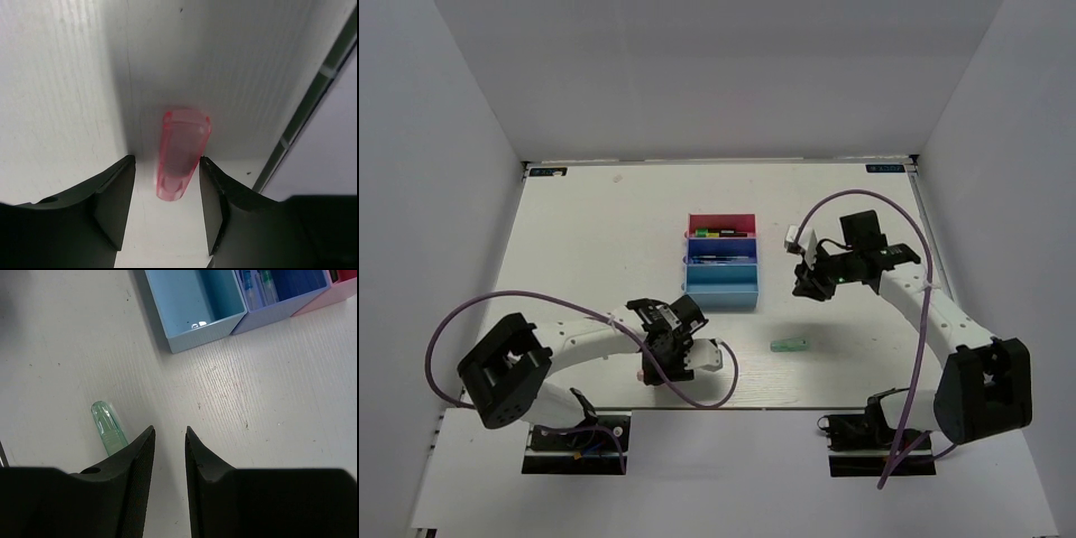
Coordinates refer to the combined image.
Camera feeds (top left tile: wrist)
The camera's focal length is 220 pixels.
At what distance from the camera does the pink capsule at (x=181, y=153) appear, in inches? 5.4 in
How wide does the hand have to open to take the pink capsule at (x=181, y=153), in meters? 0.026 m
